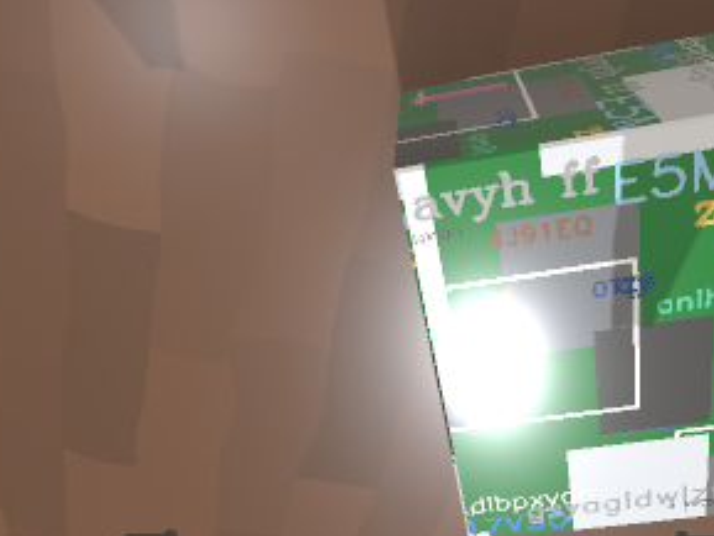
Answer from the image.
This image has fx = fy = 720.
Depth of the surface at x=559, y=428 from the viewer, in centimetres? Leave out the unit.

16.9

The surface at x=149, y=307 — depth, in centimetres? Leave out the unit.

23.2

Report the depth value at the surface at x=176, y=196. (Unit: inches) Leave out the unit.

8.4

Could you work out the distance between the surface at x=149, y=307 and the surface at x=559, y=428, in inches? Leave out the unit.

5.3

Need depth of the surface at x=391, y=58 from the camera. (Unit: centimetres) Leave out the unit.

19.0

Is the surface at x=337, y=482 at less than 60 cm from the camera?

Yes.

